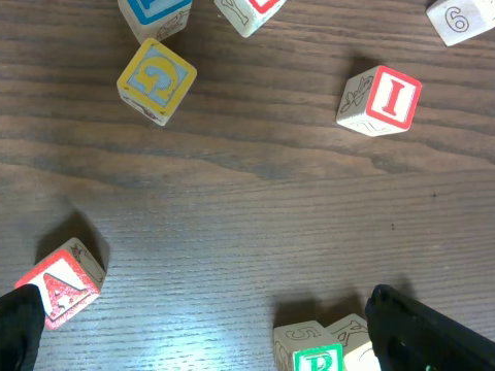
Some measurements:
Is the block located at (x=382, y=92) positioned less than 0.1 m from the arm's fingertips? Answer yes or no. no
Looking down the gripper's axis, how far ahead of the tips is the cube located at (x=68, y=276) (m)? Roughly is fine. Just the number. 0.05
how far left or right do the fingers have to go to be in line with the cube located at (x=68, y=276)
Use m. Roughly is fine. Just the number. Count left as positive. 0.06
